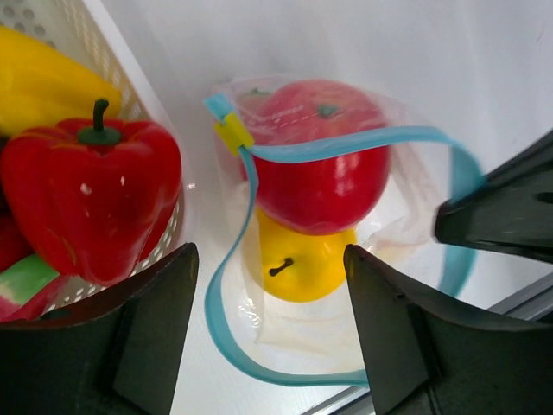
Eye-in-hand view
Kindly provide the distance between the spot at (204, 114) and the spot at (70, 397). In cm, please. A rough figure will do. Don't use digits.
Twenty-six centimetres
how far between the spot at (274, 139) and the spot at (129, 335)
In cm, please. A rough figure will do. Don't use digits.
Nine centimetres
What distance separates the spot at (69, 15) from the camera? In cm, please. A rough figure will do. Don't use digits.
Twenty-three centimetres
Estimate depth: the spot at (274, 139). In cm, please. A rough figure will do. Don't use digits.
Fourteen centimetres
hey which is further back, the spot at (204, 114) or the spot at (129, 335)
The spot at (204, 114)
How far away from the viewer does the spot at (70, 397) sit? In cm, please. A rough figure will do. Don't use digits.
Six centimetres
